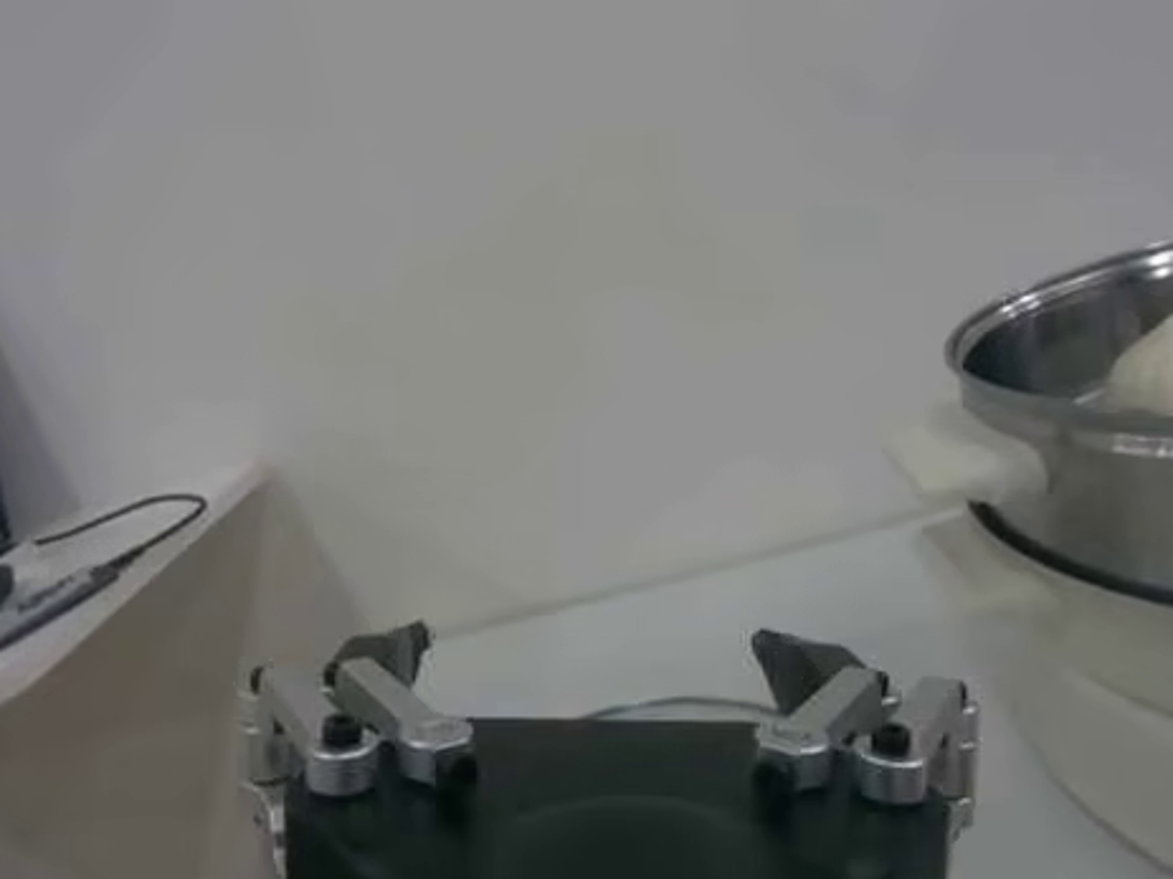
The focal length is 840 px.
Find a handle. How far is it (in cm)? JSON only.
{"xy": [966, 464], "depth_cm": 34.0}
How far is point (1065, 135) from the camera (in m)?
0.62
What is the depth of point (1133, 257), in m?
0.45
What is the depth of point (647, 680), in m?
0.61
